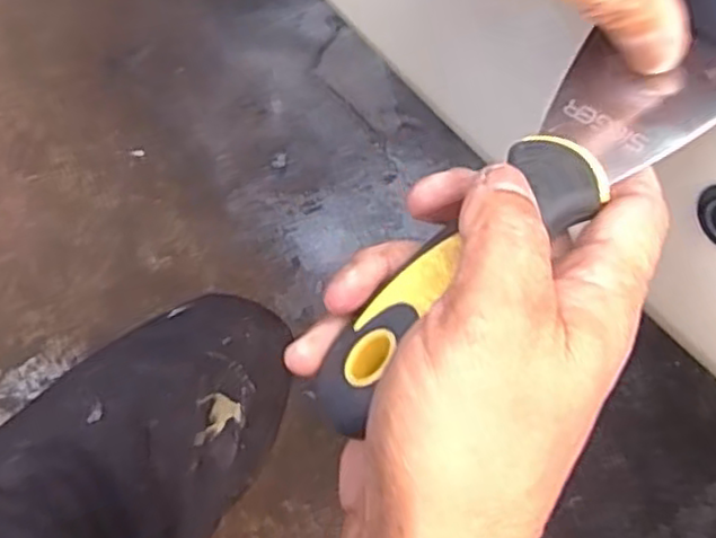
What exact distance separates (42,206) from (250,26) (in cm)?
47.6

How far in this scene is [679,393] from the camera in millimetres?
876

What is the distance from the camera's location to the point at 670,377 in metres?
0.888

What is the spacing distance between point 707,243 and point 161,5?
4.002 feet

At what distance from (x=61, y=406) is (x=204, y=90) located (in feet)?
2.516

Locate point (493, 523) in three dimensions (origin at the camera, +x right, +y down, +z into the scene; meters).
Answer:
(0.032, 0.061, 0.188)

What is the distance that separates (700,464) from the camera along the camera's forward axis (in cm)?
83.1

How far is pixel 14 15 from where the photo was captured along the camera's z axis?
131.7 cm

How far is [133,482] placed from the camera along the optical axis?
501 millimetres

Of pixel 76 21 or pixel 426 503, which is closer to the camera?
pixel 426 503

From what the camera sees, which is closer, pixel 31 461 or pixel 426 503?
pixel 426 503

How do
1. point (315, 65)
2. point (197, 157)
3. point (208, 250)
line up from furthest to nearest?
point (315, 65), point (197, 157), point (208, 250)

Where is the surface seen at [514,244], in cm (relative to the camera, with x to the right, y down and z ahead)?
(4.0, -0.6, 20.0)

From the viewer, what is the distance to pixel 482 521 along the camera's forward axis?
186 mm

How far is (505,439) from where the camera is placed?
186mm

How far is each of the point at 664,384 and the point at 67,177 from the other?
2.706 feet

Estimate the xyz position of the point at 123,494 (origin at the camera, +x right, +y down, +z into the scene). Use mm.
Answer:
(-149, 144, 495)

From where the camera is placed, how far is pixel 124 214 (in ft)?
3.411

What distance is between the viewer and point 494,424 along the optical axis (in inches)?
7.26

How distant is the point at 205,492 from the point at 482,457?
1.273ft

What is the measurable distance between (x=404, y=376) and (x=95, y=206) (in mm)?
940

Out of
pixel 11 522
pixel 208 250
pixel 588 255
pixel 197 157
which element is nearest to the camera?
pixel 588 255

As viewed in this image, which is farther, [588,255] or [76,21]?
[76,21]
